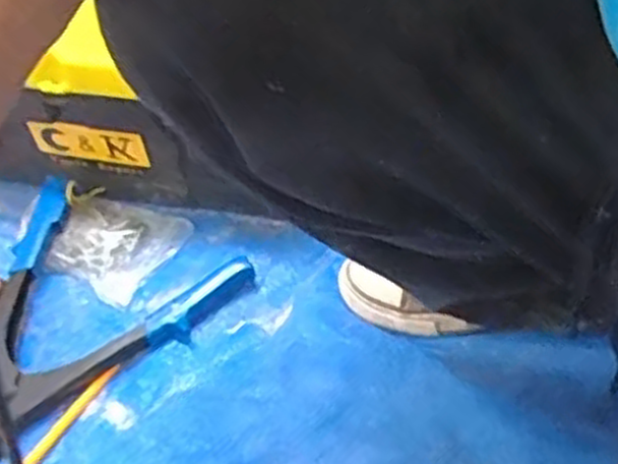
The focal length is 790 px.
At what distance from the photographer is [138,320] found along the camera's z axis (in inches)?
27.22

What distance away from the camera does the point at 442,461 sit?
579 mm

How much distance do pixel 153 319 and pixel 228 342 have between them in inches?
2.50

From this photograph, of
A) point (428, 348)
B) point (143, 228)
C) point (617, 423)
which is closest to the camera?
point (617, 423)

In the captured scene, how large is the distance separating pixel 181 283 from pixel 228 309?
0.053 m

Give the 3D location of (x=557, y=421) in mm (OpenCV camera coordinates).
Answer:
(183, 139, 578)

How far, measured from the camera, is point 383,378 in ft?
2.041

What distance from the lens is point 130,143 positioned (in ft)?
2.330

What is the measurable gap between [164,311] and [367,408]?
19.2 cm

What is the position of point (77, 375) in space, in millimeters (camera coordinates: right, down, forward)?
(-172, 107, 654)

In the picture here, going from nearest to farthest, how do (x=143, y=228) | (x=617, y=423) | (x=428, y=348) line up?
(x=617, y=423), (x=428, y=348), (x=143, y=228)

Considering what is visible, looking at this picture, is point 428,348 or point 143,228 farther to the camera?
point 143,228

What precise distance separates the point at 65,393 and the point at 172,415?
0.083 m

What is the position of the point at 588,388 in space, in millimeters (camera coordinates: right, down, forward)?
(209, 117, 584)

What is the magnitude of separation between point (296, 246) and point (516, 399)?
0.782 feet

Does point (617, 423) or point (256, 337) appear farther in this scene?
point (256, 337)

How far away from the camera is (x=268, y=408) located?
0.621 meters

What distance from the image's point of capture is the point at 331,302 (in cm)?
66.4

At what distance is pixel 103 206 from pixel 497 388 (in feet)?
1.284

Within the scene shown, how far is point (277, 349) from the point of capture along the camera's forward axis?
65.4 cm

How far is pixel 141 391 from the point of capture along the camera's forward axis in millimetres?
654

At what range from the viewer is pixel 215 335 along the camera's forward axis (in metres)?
0.679
